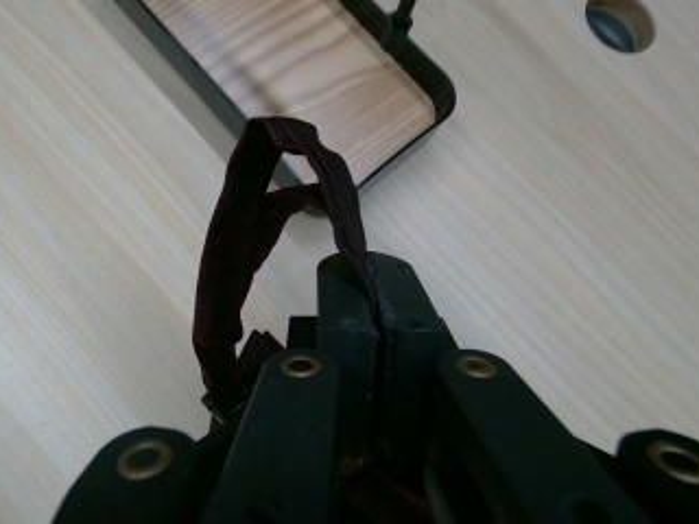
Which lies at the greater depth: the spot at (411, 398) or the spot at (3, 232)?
The spot at (3, 232)

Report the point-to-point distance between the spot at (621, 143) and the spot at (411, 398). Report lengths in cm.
27.9 centimeters

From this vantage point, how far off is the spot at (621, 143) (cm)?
29.6 centimeters

